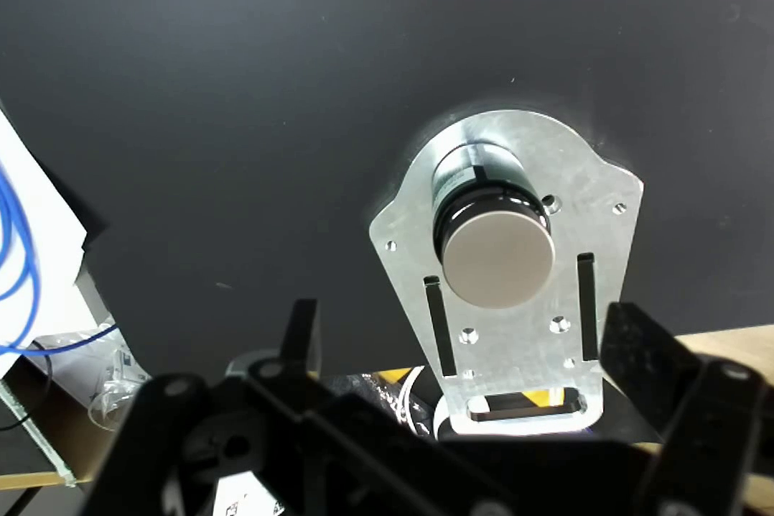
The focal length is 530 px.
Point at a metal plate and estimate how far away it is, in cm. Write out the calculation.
Pixel: (524, 358)
Endpoints: (376, 250), (619, 295)
Apparent span = sqrt((619 - 376)^2 + (295 - 250)^2) = 247 px
True span ≈ 18.5 cm
Distance from the camera = focal length * true span / apparent span = 530 * 18.5 / 247 = 39.7 cm
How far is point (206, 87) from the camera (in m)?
0.374
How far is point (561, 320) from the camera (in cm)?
41.2
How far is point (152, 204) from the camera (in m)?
0.423
